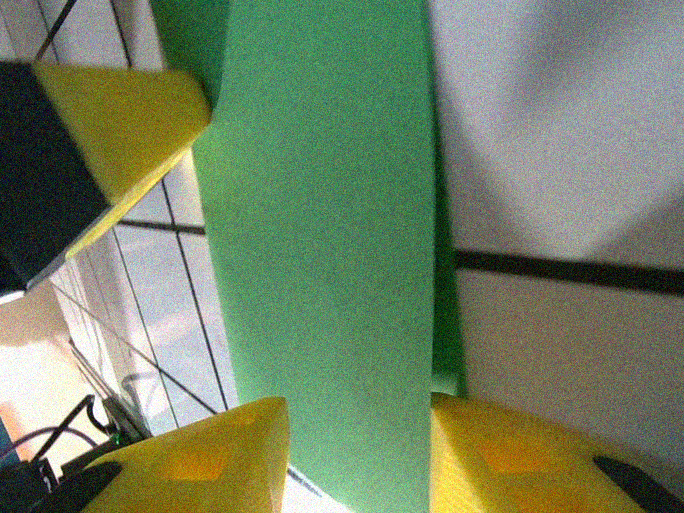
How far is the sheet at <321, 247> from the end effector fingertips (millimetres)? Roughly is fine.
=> approximately 41 mm
